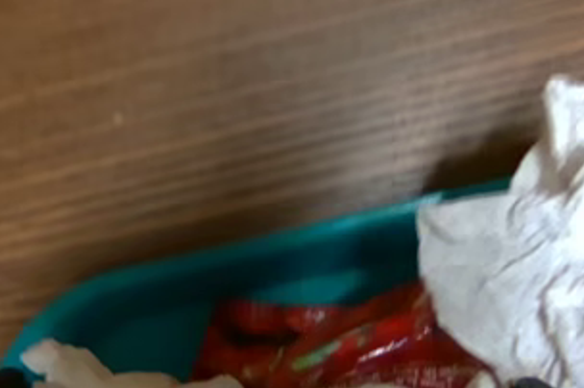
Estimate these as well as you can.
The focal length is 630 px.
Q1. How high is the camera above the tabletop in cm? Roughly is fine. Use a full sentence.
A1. The camera is 17 cm above the tabletop.

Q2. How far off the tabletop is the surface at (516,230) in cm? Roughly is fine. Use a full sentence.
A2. Relative to the tabletop, the height of the surface at (516,230) is 5 cm.

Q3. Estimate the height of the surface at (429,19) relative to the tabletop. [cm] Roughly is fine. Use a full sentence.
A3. Measured up from the tabletop, the surface at (429,19) is at 0 cm.

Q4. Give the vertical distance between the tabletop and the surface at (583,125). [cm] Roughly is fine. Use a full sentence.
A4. Relative to the tabletop, the height of the surface at (583,125) is 5 cm.

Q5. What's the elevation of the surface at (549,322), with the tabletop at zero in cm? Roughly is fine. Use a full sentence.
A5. Measured up from the tabletop, the surface at (549,322) is at 5 cm.

